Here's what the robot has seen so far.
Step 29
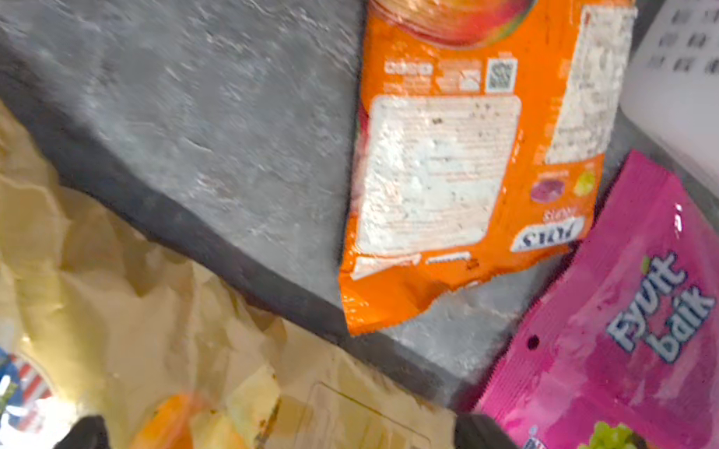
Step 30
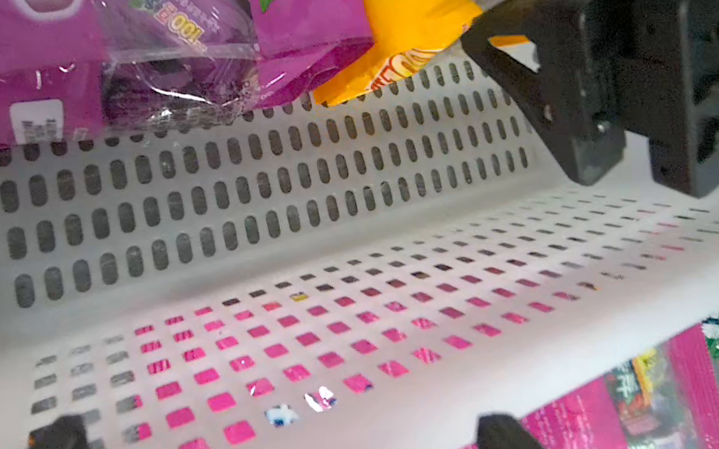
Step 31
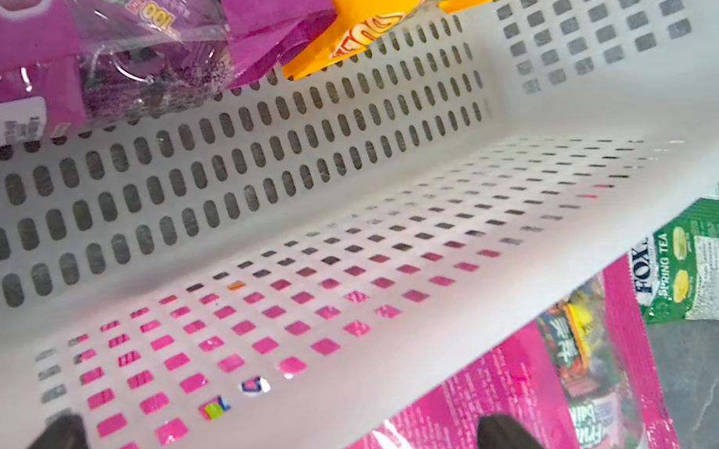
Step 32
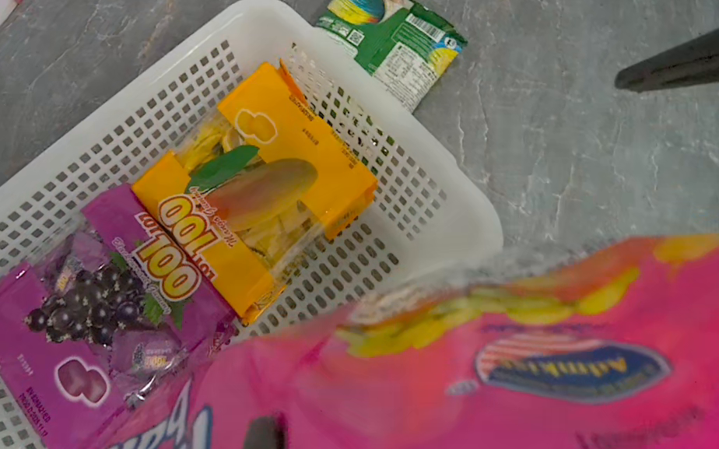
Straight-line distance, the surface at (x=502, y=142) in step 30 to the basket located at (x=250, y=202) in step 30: 5.4 inches.
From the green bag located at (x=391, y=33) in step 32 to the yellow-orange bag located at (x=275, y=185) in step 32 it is 7.7 inches.
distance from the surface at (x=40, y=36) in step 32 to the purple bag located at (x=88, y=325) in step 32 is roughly 12.3 inches
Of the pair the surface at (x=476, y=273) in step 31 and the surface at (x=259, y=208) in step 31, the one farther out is the surface at (x=259, y=208) in step 31.
